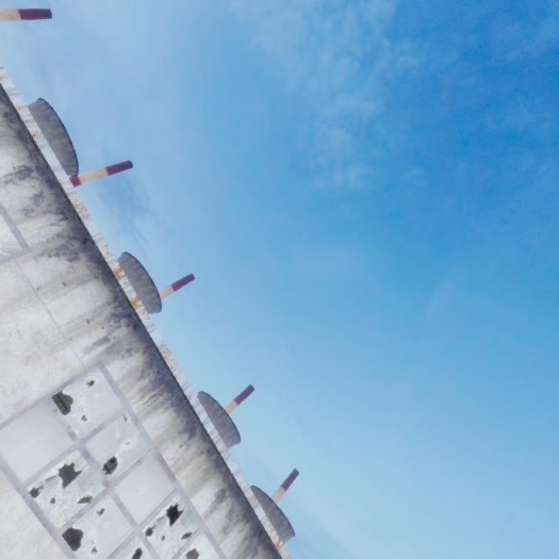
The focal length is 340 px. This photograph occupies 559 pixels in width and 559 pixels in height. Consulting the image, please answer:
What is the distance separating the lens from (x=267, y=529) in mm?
8248

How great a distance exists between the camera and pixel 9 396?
5.76 metres

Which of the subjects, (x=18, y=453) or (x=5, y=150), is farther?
(x=18, y=453)

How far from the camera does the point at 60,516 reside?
1911 centimetres

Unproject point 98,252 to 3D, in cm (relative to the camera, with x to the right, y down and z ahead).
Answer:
(-370, -55, 676)

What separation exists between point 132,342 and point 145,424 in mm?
1719

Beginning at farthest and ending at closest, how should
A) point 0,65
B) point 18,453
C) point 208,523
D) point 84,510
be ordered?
point 18,453 > point 208,523 > point 84,510 > point 0,65

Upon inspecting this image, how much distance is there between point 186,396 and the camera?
24.0ft

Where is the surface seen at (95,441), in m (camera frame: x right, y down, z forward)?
(-11.16, 9.69, 20.48)

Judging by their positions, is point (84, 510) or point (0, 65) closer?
point (0, 65)

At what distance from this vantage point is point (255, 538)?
27.8ft

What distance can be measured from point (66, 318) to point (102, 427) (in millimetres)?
2244

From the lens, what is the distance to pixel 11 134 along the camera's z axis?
6054 mm

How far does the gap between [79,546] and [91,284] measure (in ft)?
69.6

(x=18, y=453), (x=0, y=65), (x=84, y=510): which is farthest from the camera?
(x=18, y=453)

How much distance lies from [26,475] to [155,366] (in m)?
17.8

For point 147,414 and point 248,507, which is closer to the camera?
point 147,414

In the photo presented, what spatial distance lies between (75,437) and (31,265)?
3.30 metres

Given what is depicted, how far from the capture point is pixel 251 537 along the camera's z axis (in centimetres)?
843

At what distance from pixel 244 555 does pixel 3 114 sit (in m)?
10.7

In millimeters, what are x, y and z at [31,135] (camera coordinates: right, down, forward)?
(-4558, -2633, 5957)

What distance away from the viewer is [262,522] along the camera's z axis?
818 cm

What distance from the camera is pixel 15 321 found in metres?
5.89
